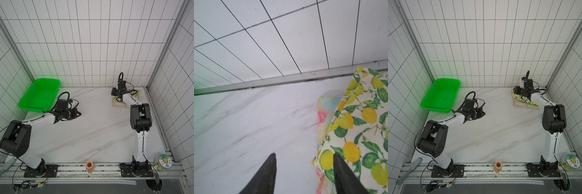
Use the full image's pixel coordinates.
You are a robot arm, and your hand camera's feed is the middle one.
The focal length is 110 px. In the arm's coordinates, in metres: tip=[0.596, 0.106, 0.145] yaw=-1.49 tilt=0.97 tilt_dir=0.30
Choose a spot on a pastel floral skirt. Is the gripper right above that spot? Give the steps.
Pastel floral skirt: at (322, 115)
Spot straight below the gripper: (318, 157)
Error right in the picture ≈ 0.006 m
Error up in the picture ≈ 0.067 m
Picture right, in the arm's axes = (cos(yaw), sin(yaw)) = (cos(-1.49), sin(-1.49)) = (0.081, -0.997)
Picture up, in the arm's axes = (-sin(yaw), cos(yaw)) = (0.997, 0.081)
Move = error right · picture right + error up · picture up = 0.006 · (0.081, -0.997) + 0.067 · (0.997, 0.081) = (0.067, -0.001) m
Target = tip + move = (0.596, 0.106) + (0.067, -0.001) = (0.663, 0.105) m
Length of the move = √(0.067² + (-0.001)²) = 0.067 m
Lined up (within 0.02 m)? 0.067 ≥ 0.02, so no
